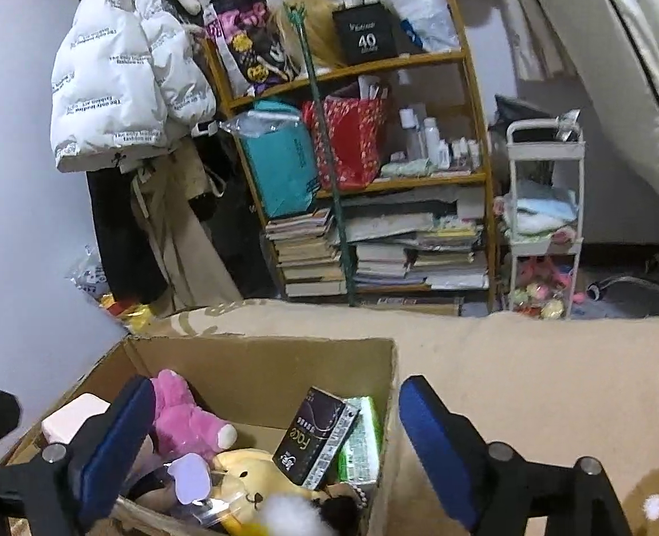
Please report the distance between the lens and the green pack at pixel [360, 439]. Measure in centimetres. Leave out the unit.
21
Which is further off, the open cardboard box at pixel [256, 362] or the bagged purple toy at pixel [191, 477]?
open cardboard box
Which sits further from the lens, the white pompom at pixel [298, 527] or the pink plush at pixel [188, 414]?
pink plush
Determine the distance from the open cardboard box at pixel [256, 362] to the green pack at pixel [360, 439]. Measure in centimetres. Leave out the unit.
10
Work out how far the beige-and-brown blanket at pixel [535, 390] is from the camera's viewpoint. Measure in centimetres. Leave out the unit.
28
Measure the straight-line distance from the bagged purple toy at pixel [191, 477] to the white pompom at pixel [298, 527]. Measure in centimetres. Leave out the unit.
10
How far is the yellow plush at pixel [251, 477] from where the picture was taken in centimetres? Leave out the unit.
21
